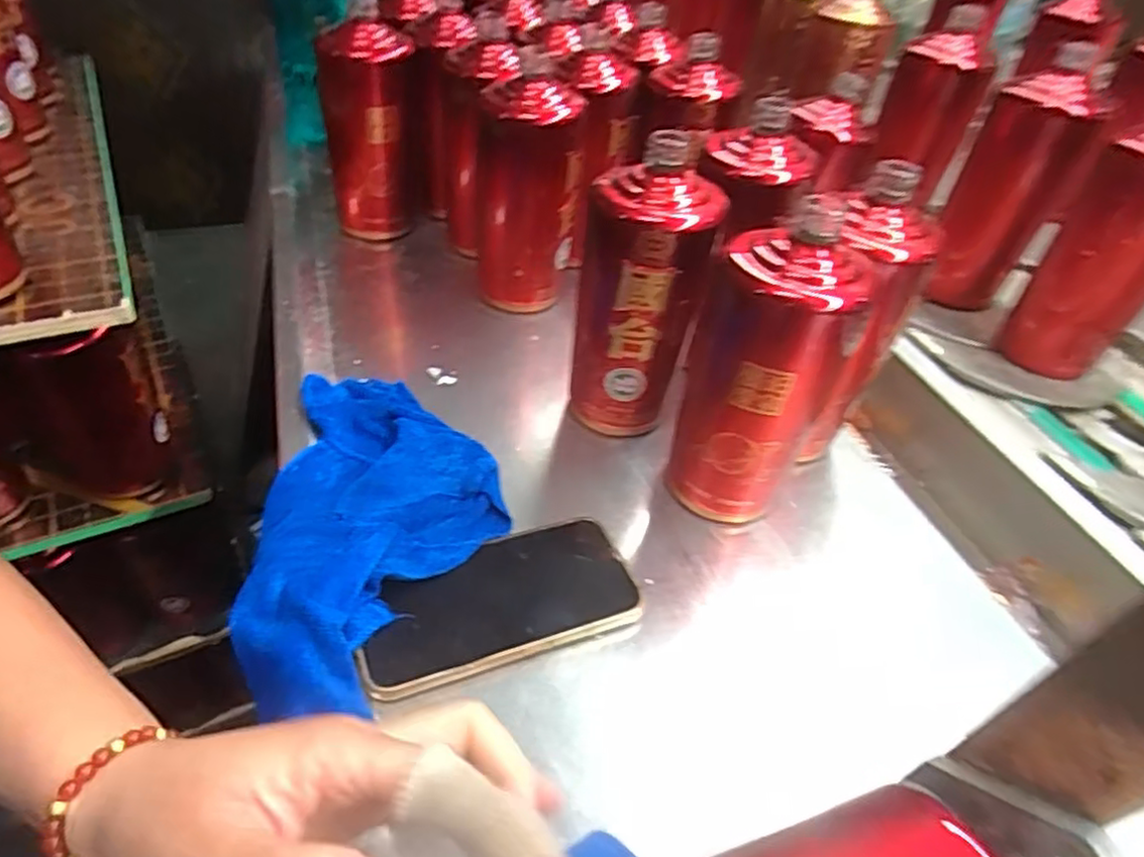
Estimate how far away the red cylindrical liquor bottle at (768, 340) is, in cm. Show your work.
Opposite edges: (825, 196), (700, 518)
Physical size across the line of sight: about 20.6 cm
Size in pixels = sqrt((825 - 700)^2 + (518 - 196)^2) = 345 px
Focal length: about 670 px
Distance = focal length * physical size / size in pixels = 670 * 20.6 / 345 = 40.0 cm
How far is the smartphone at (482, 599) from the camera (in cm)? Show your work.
Opposite edges: (356, 657), (629, 568)
Physical size across the line of sight: about 16.2 cm
Size in pixels = sqrt((629 - 356)^2 + (657 - 568)^2) = 287 px
Distance = focal length * physical size / size in pixels = 670 * 16.2 / 287 = 37.8 cm
